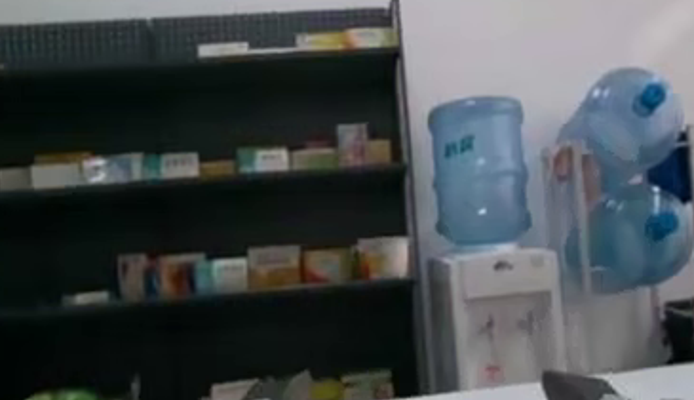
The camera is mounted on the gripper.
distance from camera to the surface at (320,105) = 1.9 m
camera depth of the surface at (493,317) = 1.6 m
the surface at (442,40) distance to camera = 2.0 m
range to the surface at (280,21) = 2.0 m
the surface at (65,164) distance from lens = 1.7 m
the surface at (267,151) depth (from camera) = 1.8 m
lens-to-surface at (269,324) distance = 1.9 m
